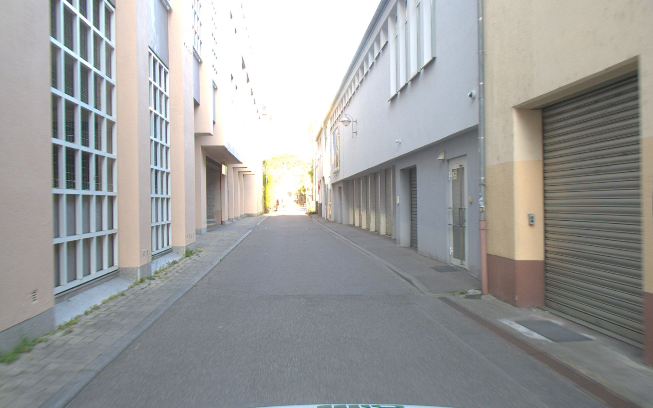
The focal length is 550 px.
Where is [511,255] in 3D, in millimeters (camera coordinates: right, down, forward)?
(2765, 805, 8435)

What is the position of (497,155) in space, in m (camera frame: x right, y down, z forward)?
(2.70, -0.69, 8.93)

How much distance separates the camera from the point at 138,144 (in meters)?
9.55

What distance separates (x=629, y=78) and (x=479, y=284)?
15.5 feet

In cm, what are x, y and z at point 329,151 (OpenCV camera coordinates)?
(-17, -352, 4093)

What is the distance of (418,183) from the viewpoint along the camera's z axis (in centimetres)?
1487

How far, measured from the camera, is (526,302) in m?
8.13

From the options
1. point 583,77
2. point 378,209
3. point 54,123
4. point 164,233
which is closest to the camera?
point 583,77

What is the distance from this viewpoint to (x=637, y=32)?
17.7 feet

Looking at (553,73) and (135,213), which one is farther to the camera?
(135,213)

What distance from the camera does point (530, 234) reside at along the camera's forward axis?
320 inches

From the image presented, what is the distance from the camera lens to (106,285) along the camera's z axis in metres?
8.55

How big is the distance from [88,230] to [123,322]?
2152 millimetres

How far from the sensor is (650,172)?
5.23 meters

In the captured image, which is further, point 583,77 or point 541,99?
point 541,99

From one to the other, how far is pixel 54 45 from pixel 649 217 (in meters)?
6.98

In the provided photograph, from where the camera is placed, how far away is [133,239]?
955cm

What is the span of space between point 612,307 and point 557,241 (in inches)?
60.0

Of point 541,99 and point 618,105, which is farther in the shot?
point 541,99

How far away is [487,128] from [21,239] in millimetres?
6970

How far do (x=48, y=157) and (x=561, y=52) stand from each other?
6.08 metres

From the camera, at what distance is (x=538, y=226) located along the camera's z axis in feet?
26.8

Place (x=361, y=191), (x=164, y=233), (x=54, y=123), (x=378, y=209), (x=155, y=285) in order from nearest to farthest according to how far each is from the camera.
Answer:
(x=54, y=123) → (x=155, y=285) → (x=164, y=233) → (x=378, y=209) → (x=361, y=191)
